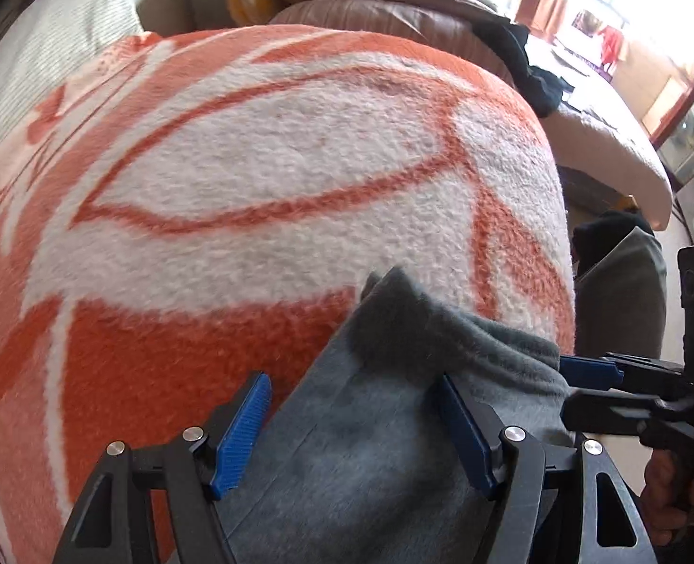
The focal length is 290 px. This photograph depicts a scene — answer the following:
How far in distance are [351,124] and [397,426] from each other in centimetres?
18.4

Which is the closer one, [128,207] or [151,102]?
[128,207]

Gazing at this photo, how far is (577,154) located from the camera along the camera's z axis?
2.152ft

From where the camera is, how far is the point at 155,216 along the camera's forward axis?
14.9 cm

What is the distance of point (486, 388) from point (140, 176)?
246mm

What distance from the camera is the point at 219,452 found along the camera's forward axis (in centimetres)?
6.5

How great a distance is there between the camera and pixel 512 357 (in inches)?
4.57

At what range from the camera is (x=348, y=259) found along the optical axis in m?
0.141

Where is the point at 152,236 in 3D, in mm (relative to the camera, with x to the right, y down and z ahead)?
(-114, -28, 144)

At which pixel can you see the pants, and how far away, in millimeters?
(360, 435), 105 millimeters

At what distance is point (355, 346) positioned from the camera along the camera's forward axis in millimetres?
117

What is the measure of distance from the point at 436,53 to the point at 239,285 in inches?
13.63

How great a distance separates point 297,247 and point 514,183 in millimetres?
161

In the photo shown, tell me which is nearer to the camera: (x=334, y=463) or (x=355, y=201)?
(x=334, y=463)

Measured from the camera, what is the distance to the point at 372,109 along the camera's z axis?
192 mm

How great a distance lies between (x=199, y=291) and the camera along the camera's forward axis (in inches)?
5.22

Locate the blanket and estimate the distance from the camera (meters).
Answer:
(265, 179), 0.160 meters

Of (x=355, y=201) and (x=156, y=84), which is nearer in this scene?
(x=355, y=201)

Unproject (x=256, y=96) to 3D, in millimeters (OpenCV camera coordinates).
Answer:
(-73, -152, 196)
